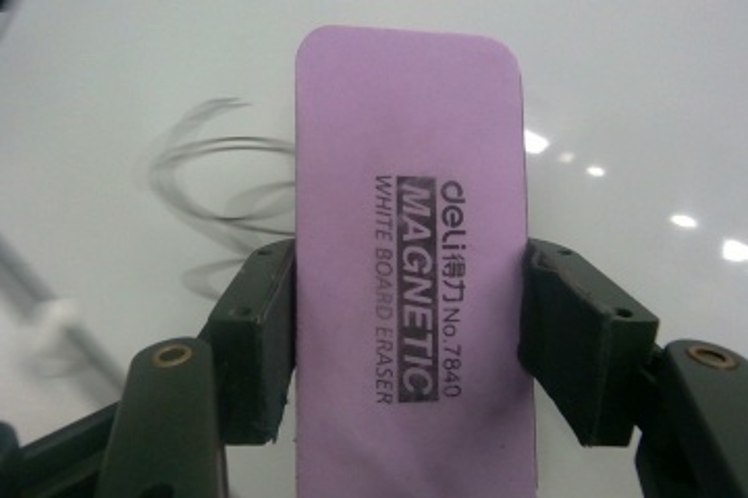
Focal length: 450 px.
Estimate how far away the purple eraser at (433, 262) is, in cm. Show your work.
Real size ≈ 4.4 cm
Endpoints: (298, 262), (520, 262)
Apparent size = 520 − 298 = 222 px
Depth = focal length × real size ÷ apparent size = 450 × 4.4 ÷ 222 = 8.9 cm
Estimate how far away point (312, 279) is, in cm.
8.5
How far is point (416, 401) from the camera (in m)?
0.085
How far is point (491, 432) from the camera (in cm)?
8.7
